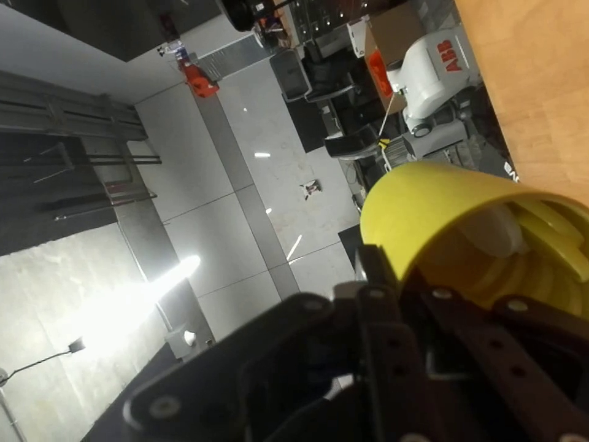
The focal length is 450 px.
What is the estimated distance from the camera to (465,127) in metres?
3.47

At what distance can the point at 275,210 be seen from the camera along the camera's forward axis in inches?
229.95

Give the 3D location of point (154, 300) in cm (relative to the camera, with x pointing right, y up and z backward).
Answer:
(-166.8, -95.2, -539.5)

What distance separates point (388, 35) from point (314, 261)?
307.5 cm

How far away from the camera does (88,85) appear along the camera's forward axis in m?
4.89

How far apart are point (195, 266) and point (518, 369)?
19.923ft

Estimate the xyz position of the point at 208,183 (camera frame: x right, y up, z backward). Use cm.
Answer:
(-110.7, 48.7, -583.9)

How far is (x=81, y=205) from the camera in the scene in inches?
186.03

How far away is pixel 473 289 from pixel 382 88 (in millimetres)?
4165

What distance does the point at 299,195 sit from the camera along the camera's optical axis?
5.80m

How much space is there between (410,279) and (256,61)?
515.0 cm

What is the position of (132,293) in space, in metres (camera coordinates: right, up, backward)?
(-1.839, -0.826, -5.121)

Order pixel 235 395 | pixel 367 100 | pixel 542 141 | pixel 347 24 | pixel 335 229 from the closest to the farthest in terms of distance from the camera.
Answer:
pixel 235 395, pixel 542 141, pixel 347 24, pixel 367 100, pixel 335 229

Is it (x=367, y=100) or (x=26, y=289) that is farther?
(x=367, y=100)

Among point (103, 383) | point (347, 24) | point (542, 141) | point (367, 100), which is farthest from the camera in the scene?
point (367, 100)

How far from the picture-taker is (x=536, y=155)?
579 mm

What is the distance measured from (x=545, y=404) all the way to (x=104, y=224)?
5356 mm

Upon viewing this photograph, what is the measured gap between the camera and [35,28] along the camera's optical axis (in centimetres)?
355.1

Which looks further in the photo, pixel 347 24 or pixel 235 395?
pixel 347 24

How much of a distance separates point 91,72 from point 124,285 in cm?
227.8

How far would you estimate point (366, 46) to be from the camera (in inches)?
156.41

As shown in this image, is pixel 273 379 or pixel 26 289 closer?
pixel 273 379

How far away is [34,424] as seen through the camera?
359.2cm
